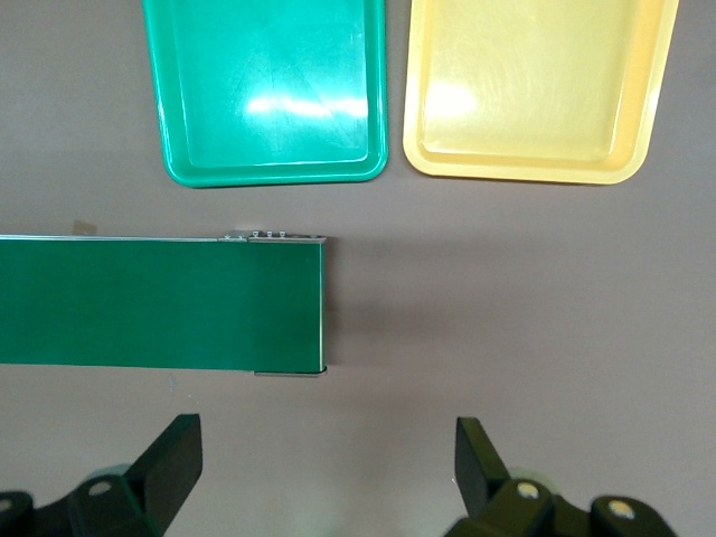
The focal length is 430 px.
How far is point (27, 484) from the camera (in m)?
0.627
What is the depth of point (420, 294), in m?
0.537
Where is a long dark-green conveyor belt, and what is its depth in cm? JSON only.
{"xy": [158, 303], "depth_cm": 47.8}
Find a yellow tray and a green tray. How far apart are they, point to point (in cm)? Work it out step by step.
Yellow tray: at (537, 91), depth ≈ 47.6 cm
Green tray: at (270, 91), depth ≈ 48.7 cm
Gap in the image plane ≈ 29.8 cm
Depth gap = 48.7 − 47.6 = 1.1 cm
Straight-line distance = √(gap in the image plane² + depth gap²) = √(29.8² + 1.1²) = 29.8 cm
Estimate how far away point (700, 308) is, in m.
0.528
